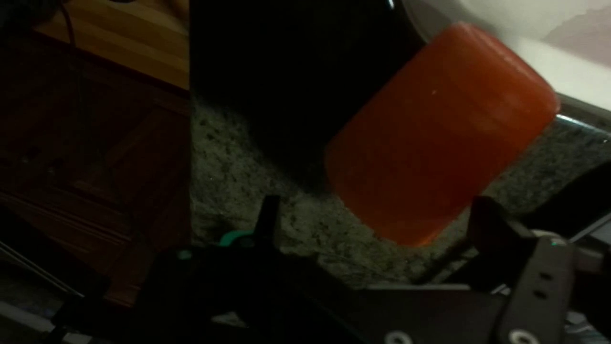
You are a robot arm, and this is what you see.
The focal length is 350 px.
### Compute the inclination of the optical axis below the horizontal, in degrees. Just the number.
45

